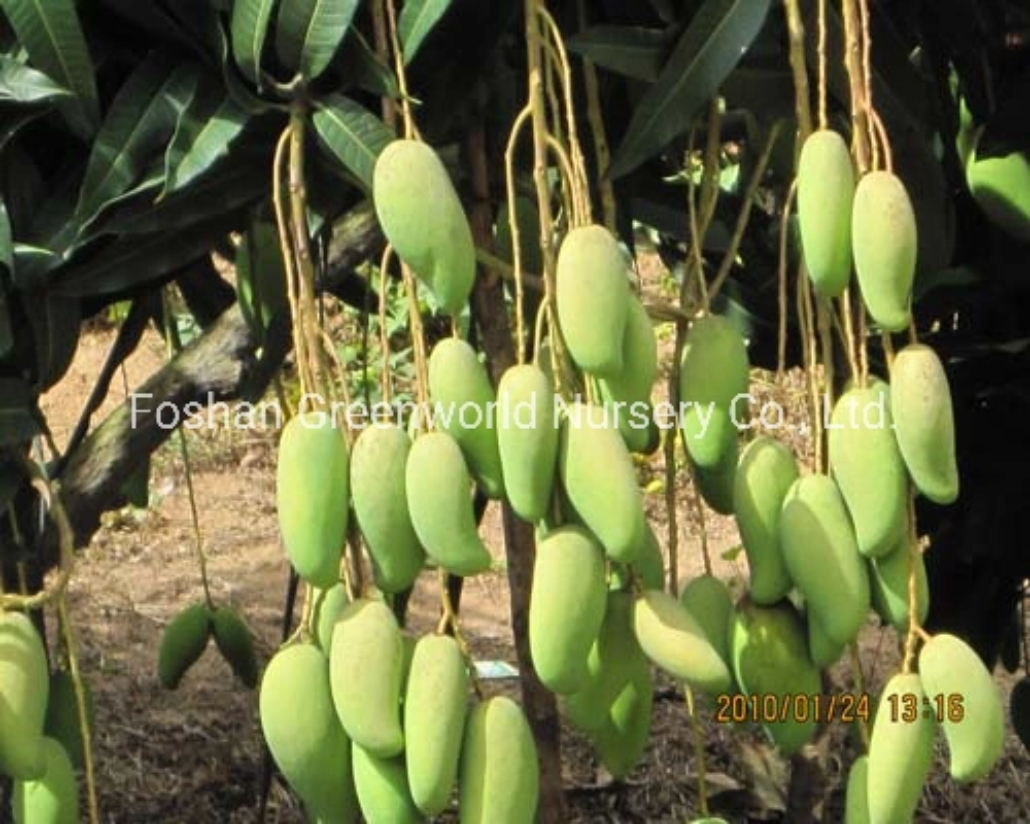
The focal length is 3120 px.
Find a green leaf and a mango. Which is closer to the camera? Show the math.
Green leaf: at (625, 50), depth ≈ 243.7 cm
Mango: at (435, 719), depth ≈ 217.5 cm
Depths: 217.5 < 243.7
Answer: mango
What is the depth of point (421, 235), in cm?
221.2
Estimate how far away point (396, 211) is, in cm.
221.6
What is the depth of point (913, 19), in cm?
278.4
